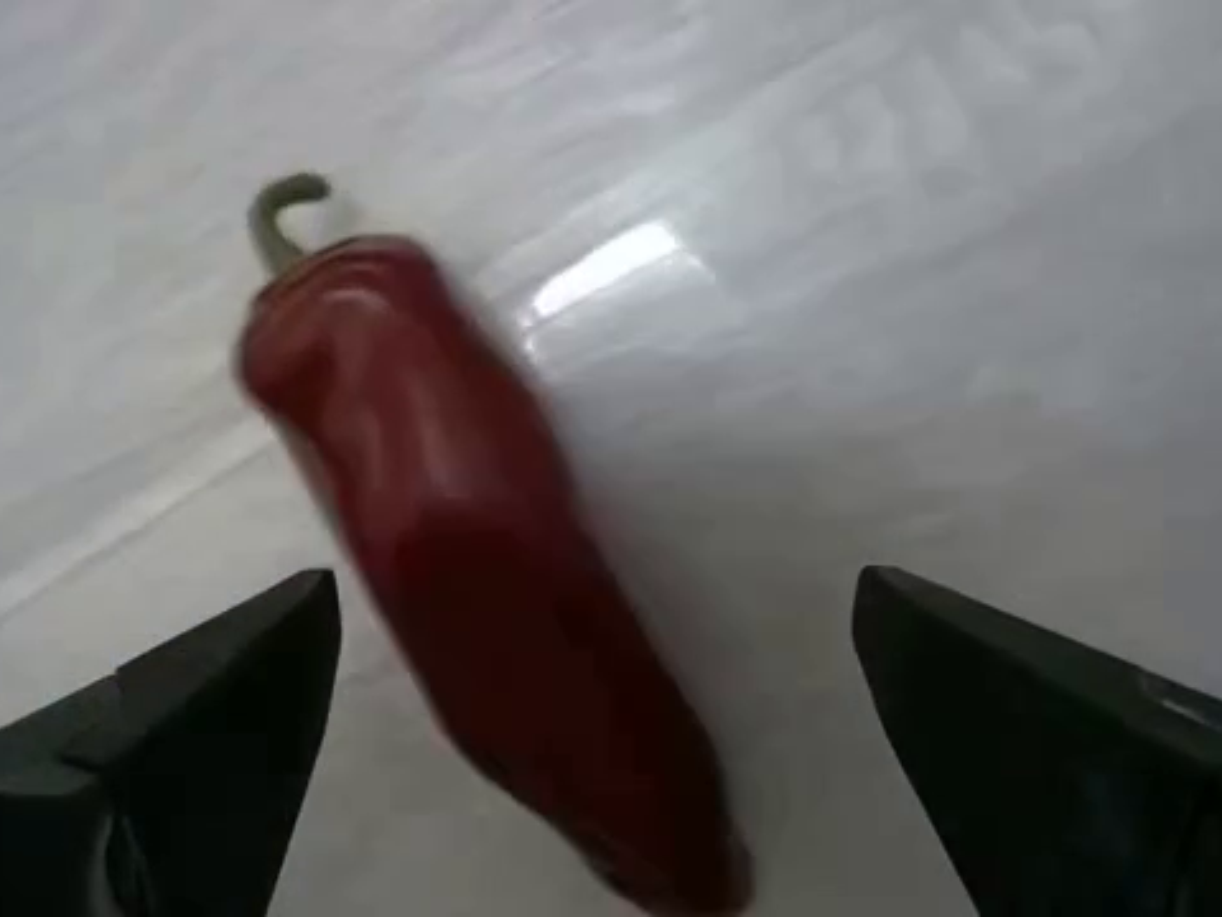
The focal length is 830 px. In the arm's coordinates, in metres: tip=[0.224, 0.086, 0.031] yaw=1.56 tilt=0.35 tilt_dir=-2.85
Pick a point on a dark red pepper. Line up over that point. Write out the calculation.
Dark red pepper: at (472, 551)
Where the gripper would land: (597, 599)
Gap right in the image ≈ -0.016 m
Gap up in the image ≈ 0.007 m
Image right, in the arm's axes = (cos(yaw), sin(yaw)) = (cos(1.56), sin(1.56)) = (0.011, 1.000)
Image up, in the arm's axes = (-sin(yaw), cos(yaw)) = (-1.000, 0.011)
Move = gap right · image right + gap up · image up = -0.016 · (0.011, 1.000) + 0.007 · (-1.000, 0.011) = (-0.007, -0.016) m
Goal = tip + move = (0.224, 0.086) + (-0.007, -0.016) = (0.217, 0.070) m
Distance to move = √((-0.007)² + (-0.016)²) = 0.017 m
Lined up before the move (within 0.02 m)? 0.017 < 0.02, so yes
